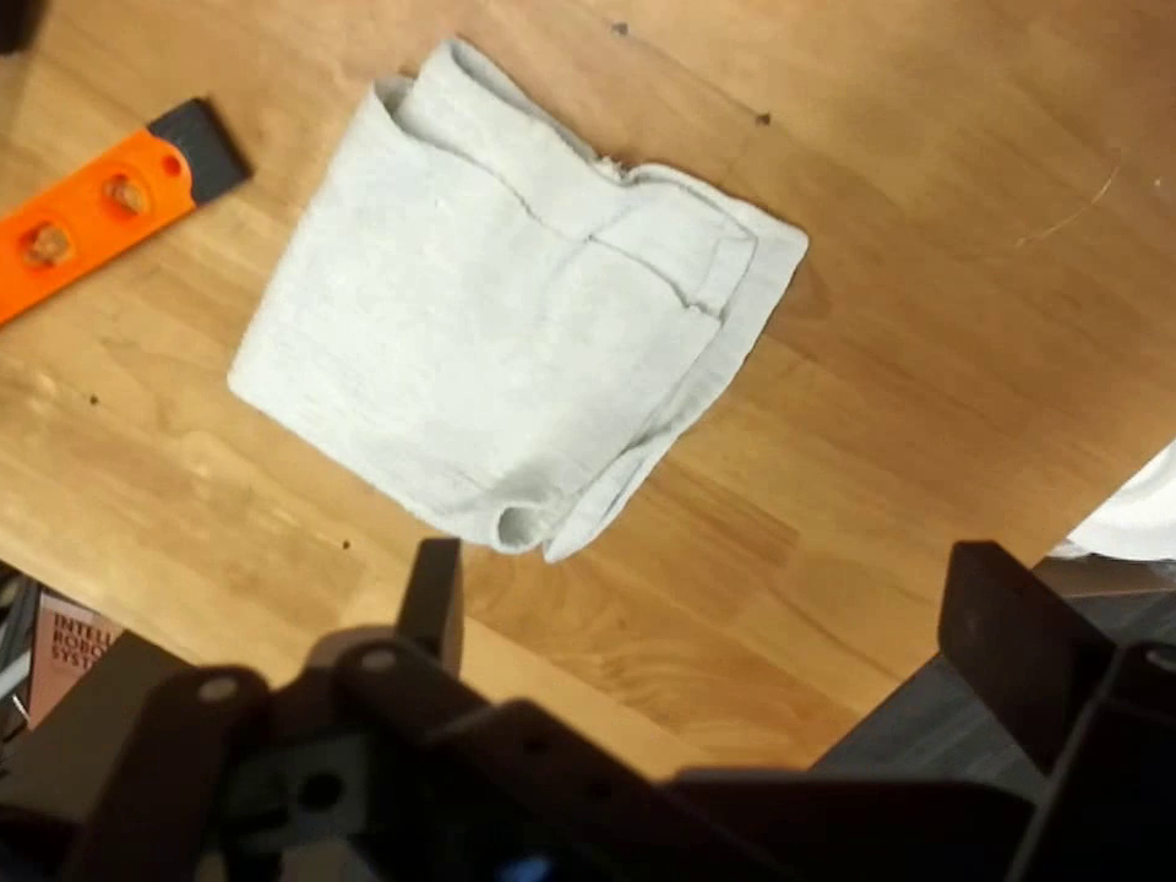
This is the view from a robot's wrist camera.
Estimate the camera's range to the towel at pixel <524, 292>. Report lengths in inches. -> About 16.2 in from the camera.
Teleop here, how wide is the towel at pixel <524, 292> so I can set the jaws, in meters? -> Somewhere near 0.202 m.
